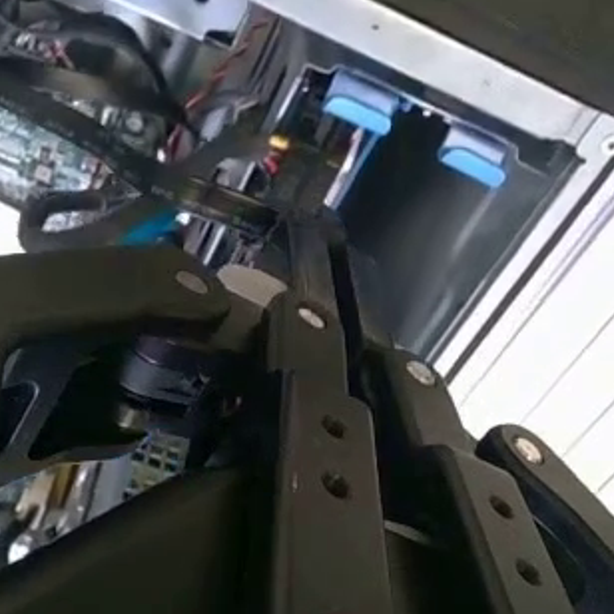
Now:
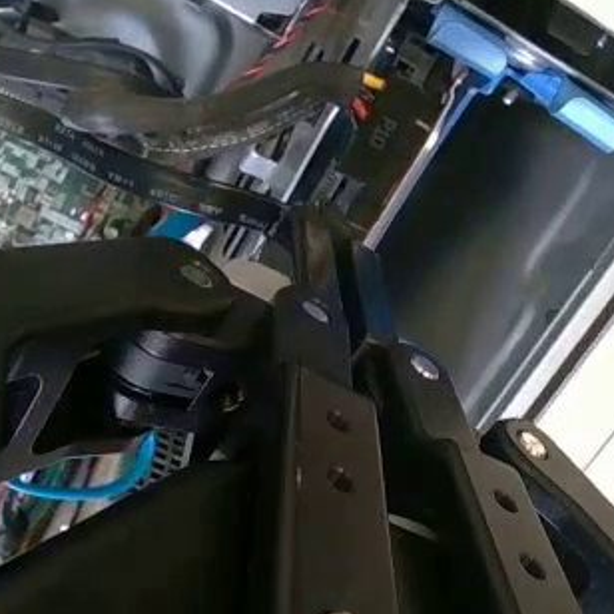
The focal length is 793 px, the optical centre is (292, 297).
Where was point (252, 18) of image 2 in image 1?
[201, 35]
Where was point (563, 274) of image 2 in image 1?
[471, 272]
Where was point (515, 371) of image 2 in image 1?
[427, 356]
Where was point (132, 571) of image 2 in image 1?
on the gripper
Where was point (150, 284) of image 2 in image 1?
on the gripper
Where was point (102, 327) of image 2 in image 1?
on the gripper
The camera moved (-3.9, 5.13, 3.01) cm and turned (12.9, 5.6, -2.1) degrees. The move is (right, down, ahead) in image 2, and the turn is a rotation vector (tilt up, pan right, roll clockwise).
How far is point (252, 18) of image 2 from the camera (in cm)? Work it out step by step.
Match in image 1: (201, 35)
Lens distortion: small
Corrected for the turn = (201, 35) rotated by (-12.9, -5.6, 2.1) degrees = (133, 216)
Parallax in y = 216 - 18 = 198 px
Pixels from centre = 216 - 297 = -81 px
Depth = (focal length * move down - pixels from centre * move ahead) / parallax = (793 * 5.13 - (-81) * 3.01) / 198 = (4068.09 - (-243.81)) / 198 = 4311.9 / 198 = 21.8 cm
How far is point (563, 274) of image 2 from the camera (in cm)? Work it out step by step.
Match in image 1: (471, 272)
Lens distortion: small
Corrected for the turn = (471, 272) rotated by (-12.9, -5.6, 2.1) degrees = (391, 457)
Parallax in y = 457 - 274 = 183 px
Pixels from centre = 457 - 297 = 160 px
Depth = (focal length * move down - pixels from centre * move ahead) / parallax = (793 * 5.13 - 160 * 3.01) / 183 = (4068.09 - 481.6) / 183 = 3586.49 / 183 = 19.6 cm
